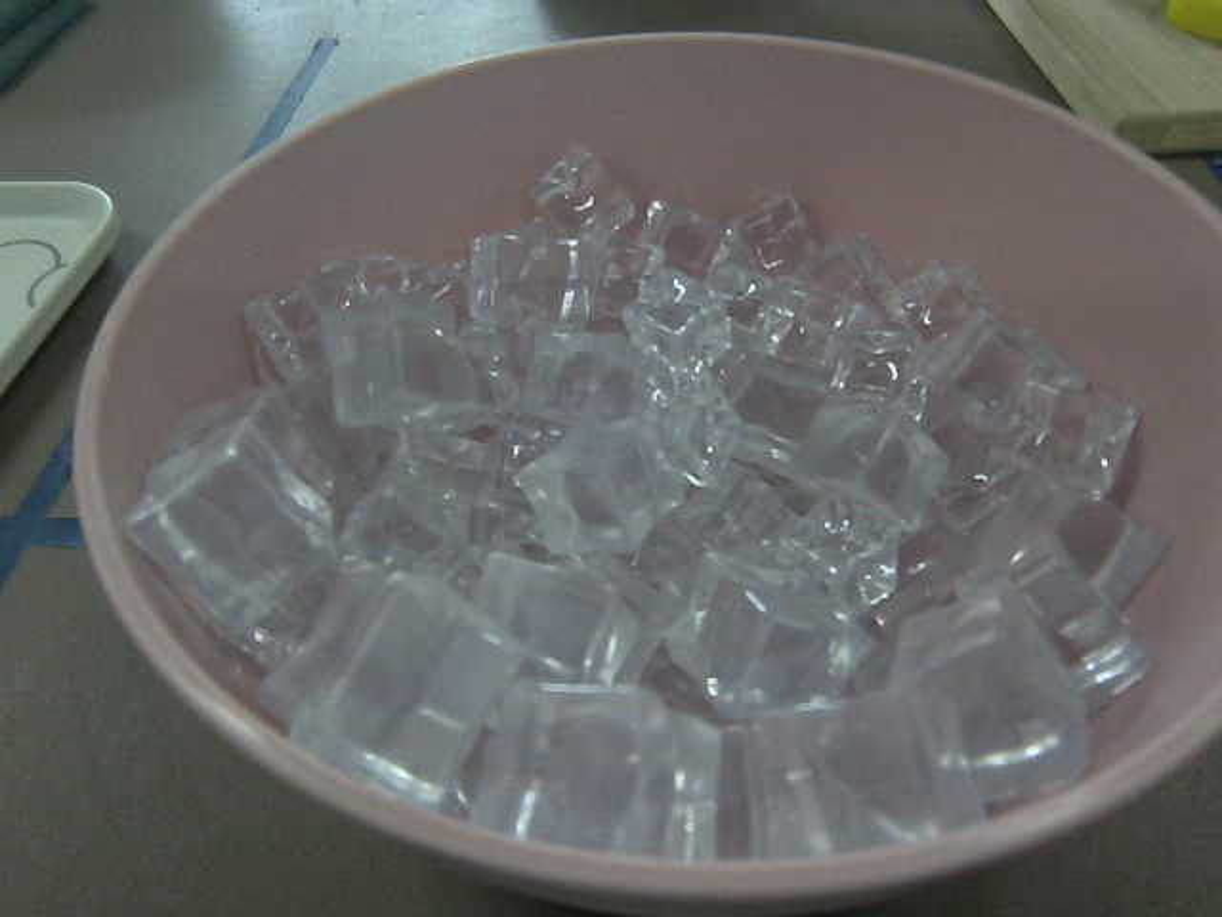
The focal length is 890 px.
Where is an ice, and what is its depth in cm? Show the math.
Location: (596, 768)
Opposite edges: (486, 752), (717, 782)
Apparent size = √((717 - 486)² + (782 - 752)²) = 233 px
True size ≈ 3.2 cm
Distance from the camera = focal length × true size / apparent size = 890 × 3.2 / 233 = 12.2 cm
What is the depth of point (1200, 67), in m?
0.372
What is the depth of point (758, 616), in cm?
14.6
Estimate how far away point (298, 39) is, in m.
0.463
